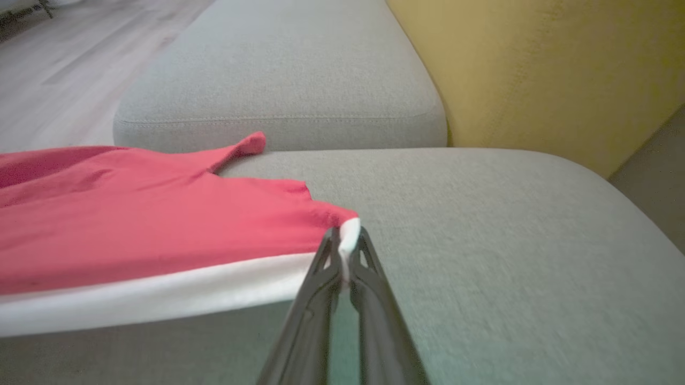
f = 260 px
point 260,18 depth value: 56.2 centimeters
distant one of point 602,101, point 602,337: Point 602,101
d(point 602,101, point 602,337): 34.1 centimeters
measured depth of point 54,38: 154.3 centimeters
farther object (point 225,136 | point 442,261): Point 225,136
